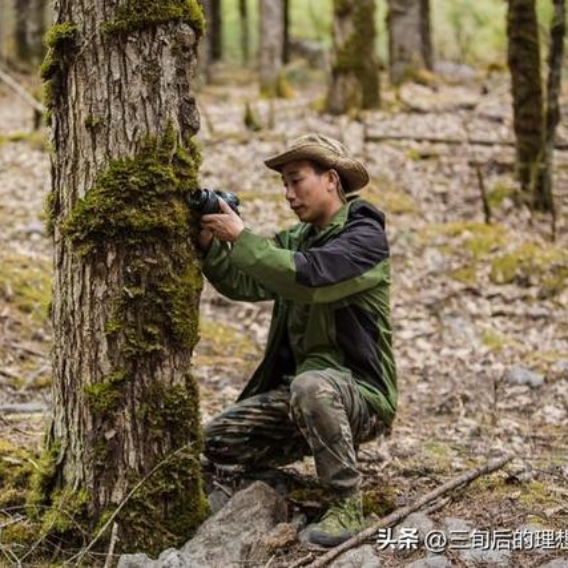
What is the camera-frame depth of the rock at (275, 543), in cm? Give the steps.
Opposite edges: (248, 566), (295, 524)
Actual size across the view ≈ 28.8 cm
Size in pixels = √((295 − 248)² + (566 − 524)²) = 63 px
Focal length ≈ 840 px
Distance from the camera = focal length × actual size ÷ size in pixels = 840 × 28.8 ÷ 63 = 384.0 cm
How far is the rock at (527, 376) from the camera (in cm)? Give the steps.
Opposite edges: (506, 372), (544, 382)
Actual size across the view ≈ 33.0 cm
Size in pixels = √((544 − 506)² + (382 − 372)²) = 39 px
Distance from the camera = focal length × actual size ÷ size in pixels = 840 × 33.0 ÷ 39 = 710.8 cm
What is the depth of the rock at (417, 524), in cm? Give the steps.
Opposite edges: (395, 527), (434, 526)
Actual size across the view ≈ 18.1 cm
Size in pixels = √((434 − 395)² + (527 − 526)²) = 39 px
Distance from the camera = focal length × actual size ÷ size in pixels = 840 × 18.1 ÷ 39 = 389.8 cm
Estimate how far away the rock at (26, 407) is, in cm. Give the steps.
Opposite edges: (0, 410), (48, 406)
Actual size across the view ≈ 33.6 cm
Size in pixels = √((48 − 0)² + (410 − 406)²) = 48 px
Distance from the camera = focal length × actual size ÷ size in pixels = 840 × 33.6 ÷ 48 = 588.0 cm
